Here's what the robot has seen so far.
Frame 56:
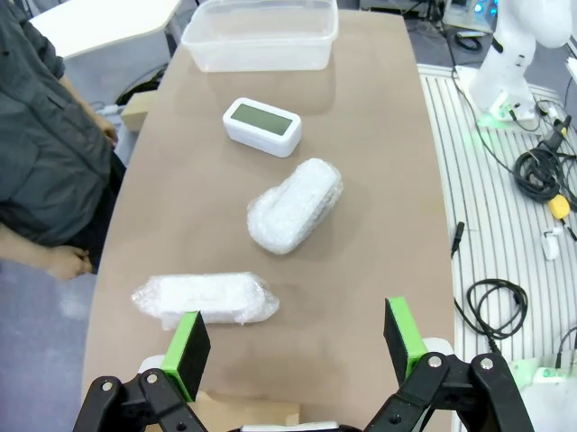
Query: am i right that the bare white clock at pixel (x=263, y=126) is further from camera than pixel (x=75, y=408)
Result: no
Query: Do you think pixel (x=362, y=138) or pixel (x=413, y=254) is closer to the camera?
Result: pixel (x=413, y=254)
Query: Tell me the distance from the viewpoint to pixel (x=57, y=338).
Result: around 134.4 cm
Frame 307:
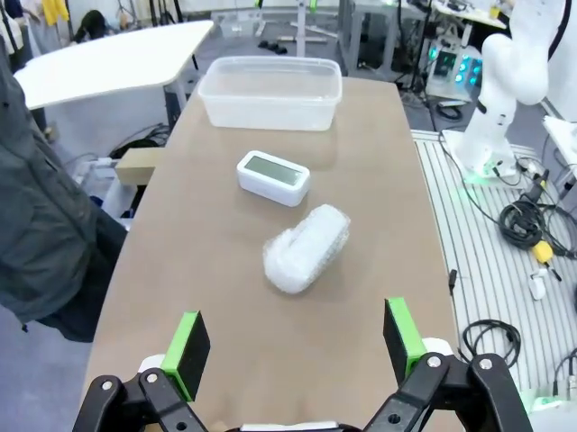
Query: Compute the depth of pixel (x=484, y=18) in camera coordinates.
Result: around 191.8 cm
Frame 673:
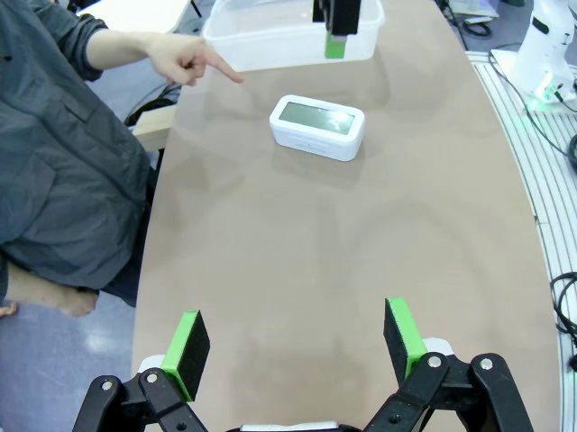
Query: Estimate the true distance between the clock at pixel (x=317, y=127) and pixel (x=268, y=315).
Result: around 26.9 cm
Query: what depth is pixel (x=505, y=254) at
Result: around 38.8 cm
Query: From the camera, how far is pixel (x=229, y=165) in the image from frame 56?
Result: around 57.8 cm
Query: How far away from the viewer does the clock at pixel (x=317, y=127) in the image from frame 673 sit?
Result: around 45.8 cm
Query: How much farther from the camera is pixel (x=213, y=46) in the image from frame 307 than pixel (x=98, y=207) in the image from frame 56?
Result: 244.0 cm
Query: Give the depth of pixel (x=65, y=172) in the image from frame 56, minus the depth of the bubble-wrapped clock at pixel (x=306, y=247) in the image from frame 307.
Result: 8.6 cm
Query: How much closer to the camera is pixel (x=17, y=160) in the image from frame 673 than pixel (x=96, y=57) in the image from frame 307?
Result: 79.8 cm
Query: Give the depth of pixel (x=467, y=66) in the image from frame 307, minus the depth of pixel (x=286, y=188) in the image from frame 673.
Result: 184.7 cm
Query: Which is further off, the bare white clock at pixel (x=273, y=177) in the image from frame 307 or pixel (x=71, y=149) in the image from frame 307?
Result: pixel (x=71, y=149) in the image from frame 307
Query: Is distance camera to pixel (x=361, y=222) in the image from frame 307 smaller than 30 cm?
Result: no
